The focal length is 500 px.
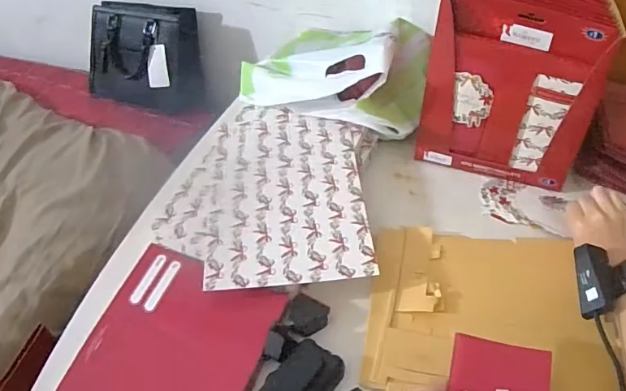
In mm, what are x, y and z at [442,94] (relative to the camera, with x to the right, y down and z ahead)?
(144, -116, 544)

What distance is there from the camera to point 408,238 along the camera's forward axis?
535mm

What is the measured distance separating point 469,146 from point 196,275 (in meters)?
0.360

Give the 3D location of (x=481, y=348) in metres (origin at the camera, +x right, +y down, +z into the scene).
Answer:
(0.137, 0.132, 0.391)

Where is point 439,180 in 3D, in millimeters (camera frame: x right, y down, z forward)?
(159, -19, 614)

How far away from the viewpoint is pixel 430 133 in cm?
59.2

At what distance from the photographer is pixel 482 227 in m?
0.549

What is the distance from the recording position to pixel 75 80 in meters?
1.002

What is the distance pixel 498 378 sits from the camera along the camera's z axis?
37.3 centimetres

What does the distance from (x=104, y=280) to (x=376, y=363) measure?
0.303 metres

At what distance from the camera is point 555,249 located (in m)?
0.522

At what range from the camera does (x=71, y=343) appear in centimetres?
44.7

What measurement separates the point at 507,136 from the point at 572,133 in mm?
79

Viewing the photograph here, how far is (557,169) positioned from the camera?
572 mm

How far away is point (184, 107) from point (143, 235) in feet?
1.581

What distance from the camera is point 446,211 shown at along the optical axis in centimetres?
57.2

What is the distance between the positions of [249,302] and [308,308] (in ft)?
0.191
